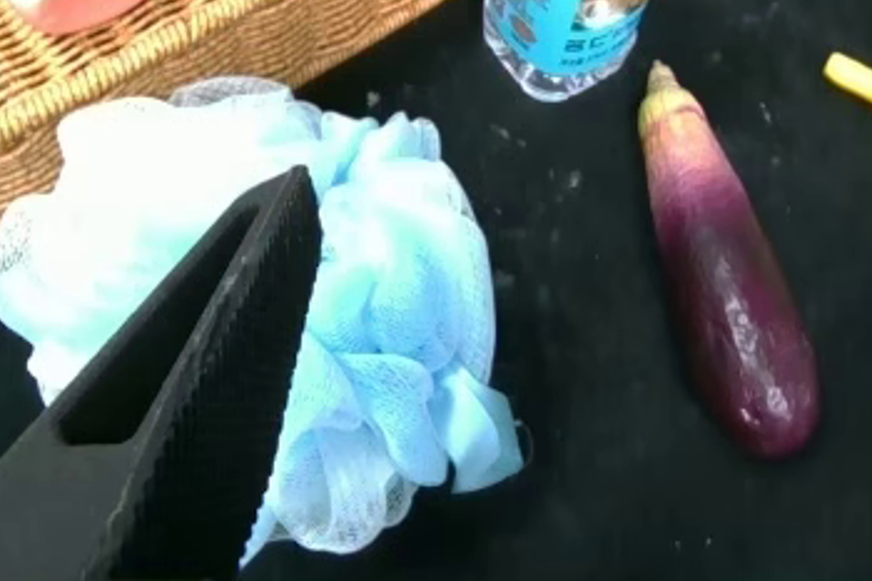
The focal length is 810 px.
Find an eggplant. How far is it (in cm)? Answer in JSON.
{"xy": [751, 352], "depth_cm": 28.2}
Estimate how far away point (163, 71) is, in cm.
27.1
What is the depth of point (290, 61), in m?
0.317
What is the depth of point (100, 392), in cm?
7.8
